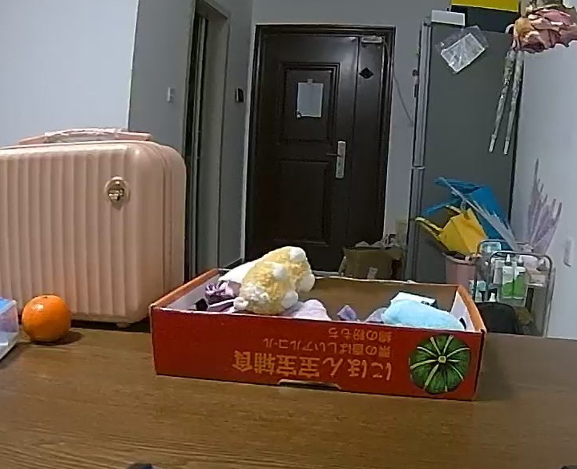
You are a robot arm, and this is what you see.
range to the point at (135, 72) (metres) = 3.0
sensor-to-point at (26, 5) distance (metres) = 3.0
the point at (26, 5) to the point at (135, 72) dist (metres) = 0.8
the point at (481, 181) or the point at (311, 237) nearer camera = point at (481, 181)
